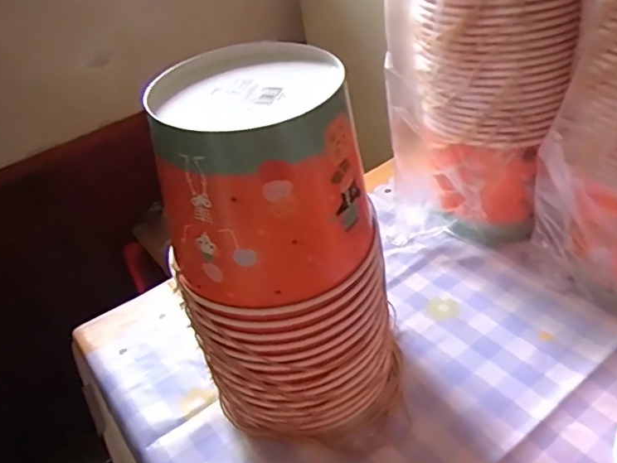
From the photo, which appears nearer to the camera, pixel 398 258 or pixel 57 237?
pixel 398 258

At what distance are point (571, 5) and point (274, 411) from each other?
1.366 feet

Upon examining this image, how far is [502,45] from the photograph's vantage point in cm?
49.8

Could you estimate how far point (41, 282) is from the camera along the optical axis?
1074mm

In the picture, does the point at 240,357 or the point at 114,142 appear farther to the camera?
the point at 114,142

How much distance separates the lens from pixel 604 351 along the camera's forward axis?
49.7 cm

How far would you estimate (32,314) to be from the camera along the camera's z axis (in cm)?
107.1

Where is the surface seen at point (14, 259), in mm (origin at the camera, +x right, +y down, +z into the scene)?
(-533, 51, 1030)

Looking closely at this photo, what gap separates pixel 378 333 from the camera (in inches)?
18.33

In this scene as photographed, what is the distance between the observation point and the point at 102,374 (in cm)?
55.2

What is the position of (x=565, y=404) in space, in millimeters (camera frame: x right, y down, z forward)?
(208, 141, 460)

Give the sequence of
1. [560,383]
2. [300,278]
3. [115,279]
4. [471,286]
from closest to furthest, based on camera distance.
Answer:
[300,278] < [560,383] < [471,286] < [115,279]

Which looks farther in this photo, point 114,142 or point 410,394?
point 114,142

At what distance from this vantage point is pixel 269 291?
0.39m

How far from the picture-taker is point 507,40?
49.5 cm

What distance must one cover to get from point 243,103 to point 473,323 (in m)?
0.31

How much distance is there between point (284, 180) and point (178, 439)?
0.889 feet

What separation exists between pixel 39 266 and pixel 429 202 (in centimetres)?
75.9

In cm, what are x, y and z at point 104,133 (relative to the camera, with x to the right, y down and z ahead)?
(-33.6, -16.1, 93.5)

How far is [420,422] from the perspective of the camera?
0.46 meters

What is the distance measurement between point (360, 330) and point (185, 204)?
0.556 feet

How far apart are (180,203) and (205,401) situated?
0.22 metres

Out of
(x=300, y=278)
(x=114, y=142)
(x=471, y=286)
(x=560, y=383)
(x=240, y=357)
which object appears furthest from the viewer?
(x=114, y=142)
